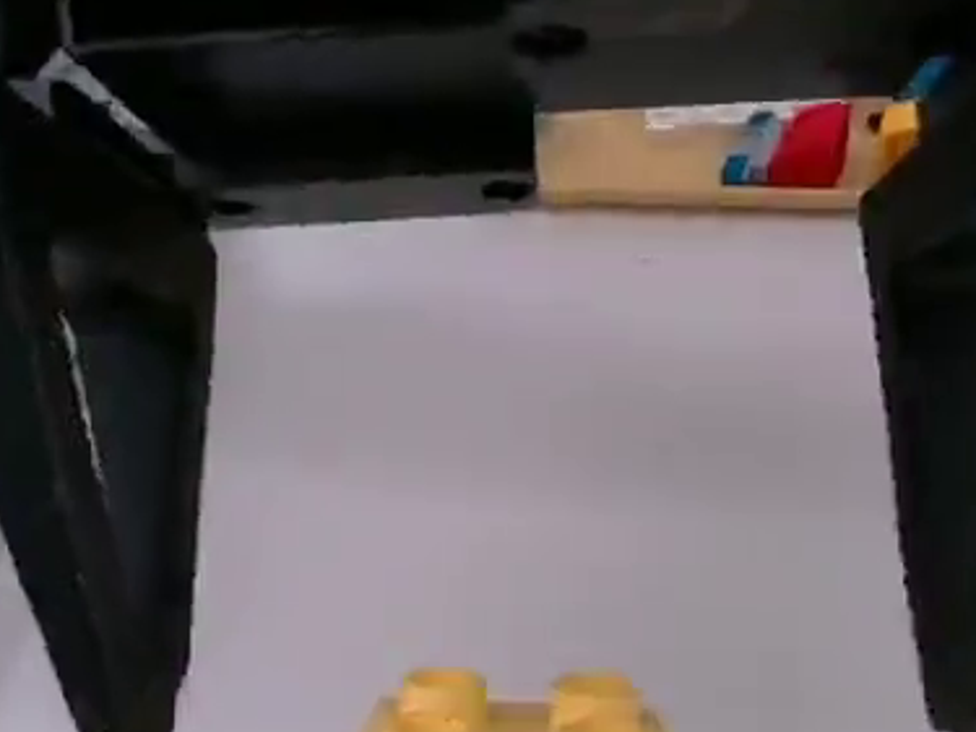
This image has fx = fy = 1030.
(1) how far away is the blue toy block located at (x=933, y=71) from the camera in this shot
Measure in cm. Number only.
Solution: 12
